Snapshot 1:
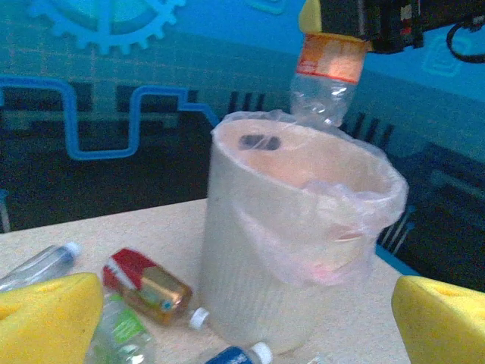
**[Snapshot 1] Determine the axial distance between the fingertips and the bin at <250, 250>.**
roughly 20.9 cm

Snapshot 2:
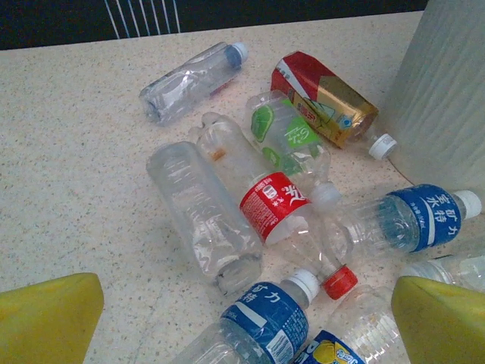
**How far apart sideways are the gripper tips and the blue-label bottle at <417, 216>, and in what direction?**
right: 15.9 cm

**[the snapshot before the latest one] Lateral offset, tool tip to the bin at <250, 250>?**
right: 0.4 cm

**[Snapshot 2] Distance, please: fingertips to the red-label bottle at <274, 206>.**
roughly 18.9 cm

